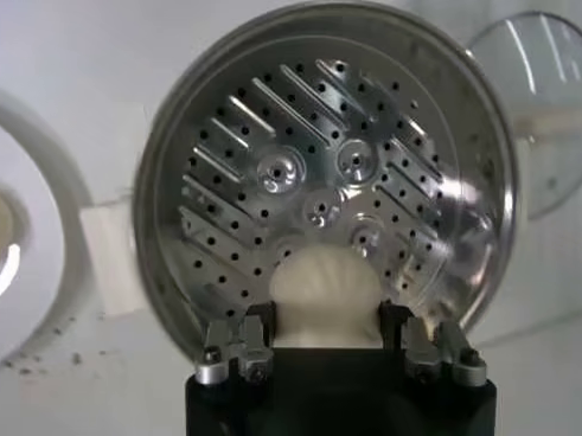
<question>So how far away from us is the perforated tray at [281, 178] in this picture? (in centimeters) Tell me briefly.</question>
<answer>It's about 32.8cm away.</answer>
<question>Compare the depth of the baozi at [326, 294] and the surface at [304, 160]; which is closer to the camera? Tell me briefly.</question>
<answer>Looks like the baozi at [326, 294].</answer>
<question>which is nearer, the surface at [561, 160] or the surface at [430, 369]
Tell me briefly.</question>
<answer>Closer: the surface at [430, 369]</answer>
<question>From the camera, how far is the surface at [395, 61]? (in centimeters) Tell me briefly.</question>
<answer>About 31.6cm.</answer>
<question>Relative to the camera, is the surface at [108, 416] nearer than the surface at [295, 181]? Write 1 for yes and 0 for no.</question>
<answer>0</answer>
